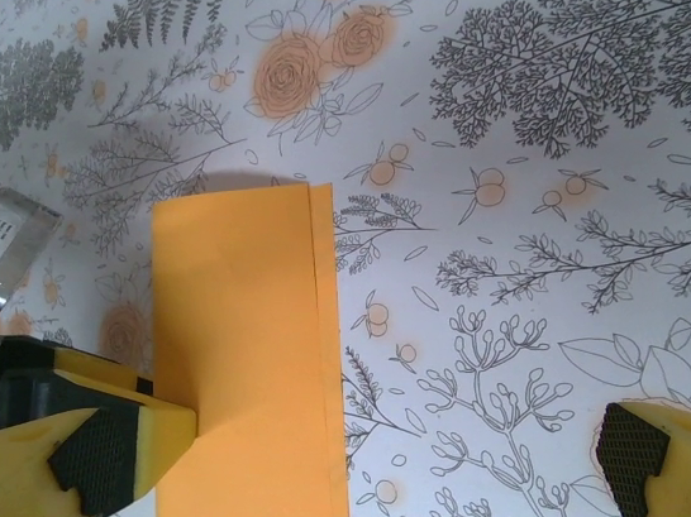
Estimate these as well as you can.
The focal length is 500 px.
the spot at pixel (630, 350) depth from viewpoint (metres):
0.16
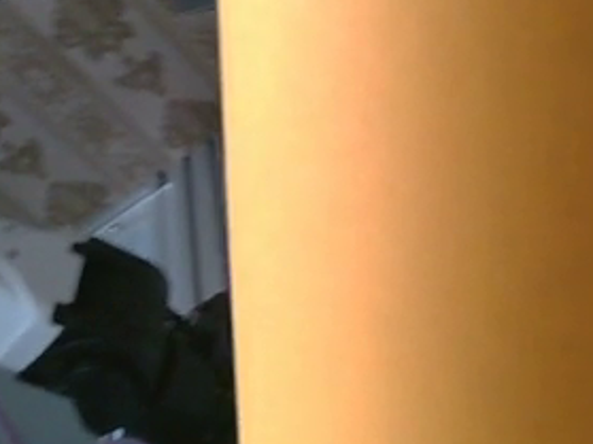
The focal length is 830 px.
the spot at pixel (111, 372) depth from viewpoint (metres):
0.48
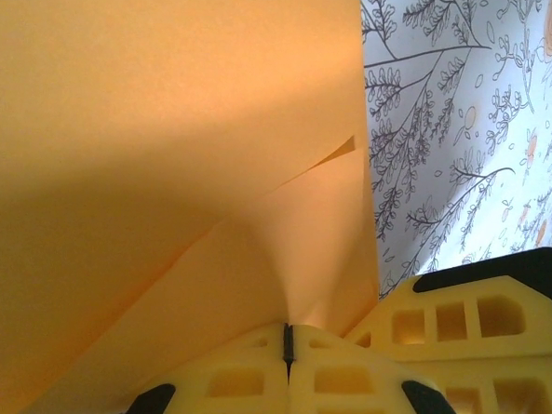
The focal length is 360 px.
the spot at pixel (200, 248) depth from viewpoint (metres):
0.07
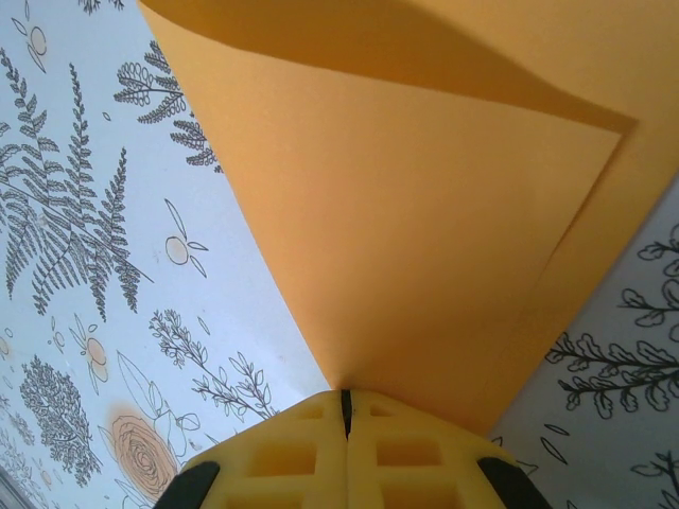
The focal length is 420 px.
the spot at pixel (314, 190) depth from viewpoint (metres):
0.08
